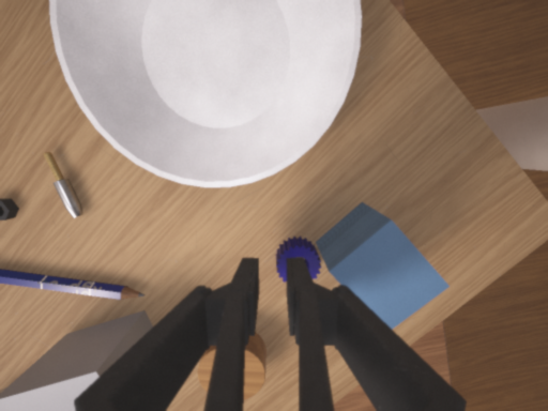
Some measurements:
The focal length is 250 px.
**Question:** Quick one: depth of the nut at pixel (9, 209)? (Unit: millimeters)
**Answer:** Around 157 mm

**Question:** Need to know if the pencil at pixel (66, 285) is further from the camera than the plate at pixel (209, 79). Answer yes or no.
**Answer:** Yes

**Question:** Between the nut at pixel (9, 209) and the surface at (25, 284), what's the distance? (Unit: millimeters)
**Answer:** Around 51 mm

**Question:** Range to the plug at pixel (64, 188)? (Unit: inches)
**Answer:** Around 6.0 in

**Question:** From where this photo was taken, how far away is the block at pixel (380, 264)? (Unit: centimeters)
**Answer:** Around 12.7 cm

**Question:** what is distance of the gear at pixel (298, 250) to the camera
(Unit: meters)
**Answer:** Around 0.152 m

